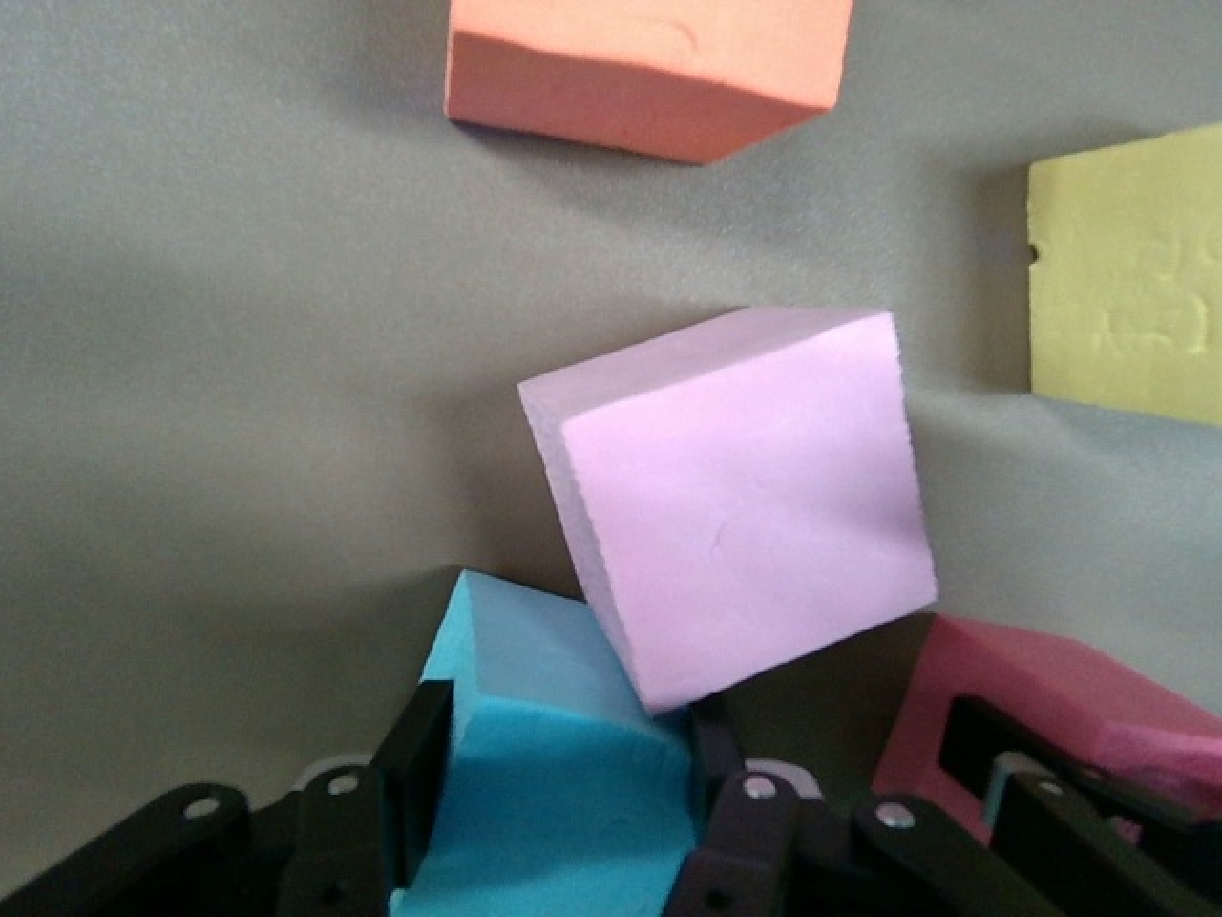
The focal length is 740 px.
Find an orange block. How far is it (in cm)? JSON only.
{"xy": [684, 81], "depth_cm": 11.7}
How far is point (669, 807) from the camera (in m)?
0.14
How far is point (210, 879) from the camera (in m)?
0.10
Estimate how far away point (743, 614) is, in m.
0.14
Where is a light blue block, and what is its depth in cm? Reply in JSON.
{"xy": [562, 820], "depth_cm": 13.6}
